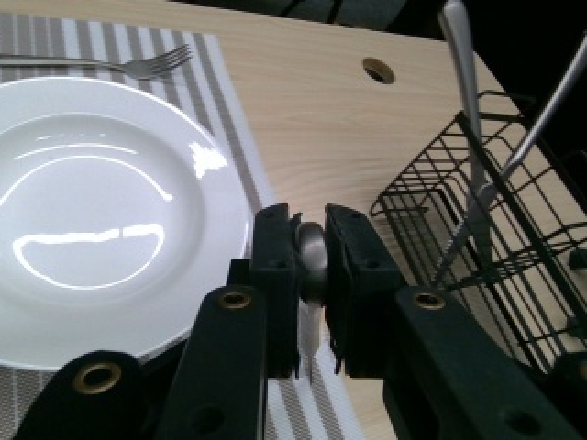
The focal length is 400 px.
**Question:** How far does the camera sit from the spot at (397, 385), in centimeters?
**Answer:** 7.4 cm.

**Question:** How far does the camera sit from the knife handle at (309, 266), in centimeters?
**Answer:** 9.2 cm.

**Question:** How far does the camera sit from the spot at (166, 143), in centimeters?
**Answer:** 30.2 cm.

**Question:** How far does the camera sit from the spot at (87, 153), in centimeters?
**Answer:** 29.2 cm.

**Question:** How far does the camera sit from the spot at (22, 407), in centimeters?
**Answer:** 21.0 cm.

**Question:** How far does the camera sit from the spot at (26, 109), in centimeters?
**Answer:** 26.8 cm.

